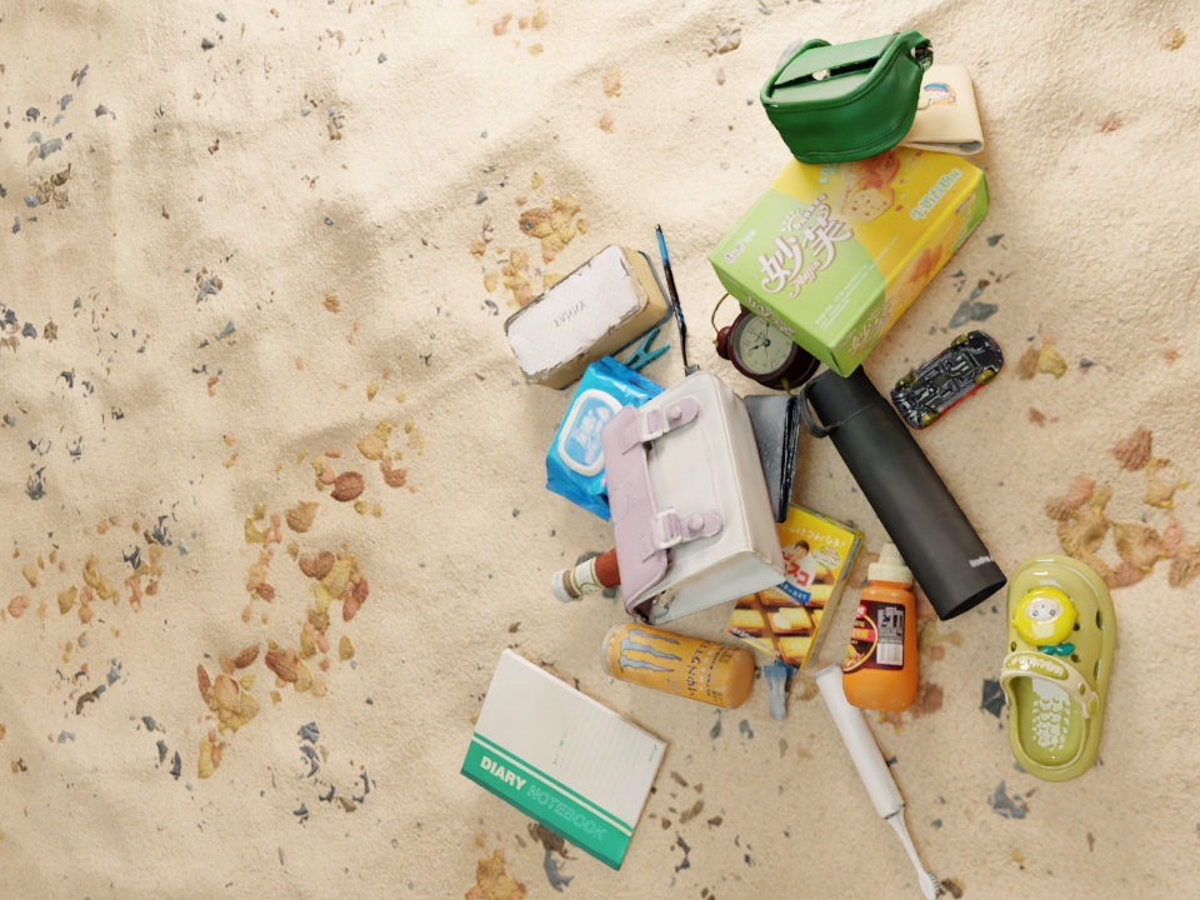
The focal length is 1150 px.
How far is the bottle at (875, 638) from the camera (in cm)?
102.5
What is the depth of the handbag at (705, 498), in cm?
104.7
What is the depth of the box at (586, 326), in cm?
119.2
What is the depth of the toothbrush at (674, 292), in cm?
117.0
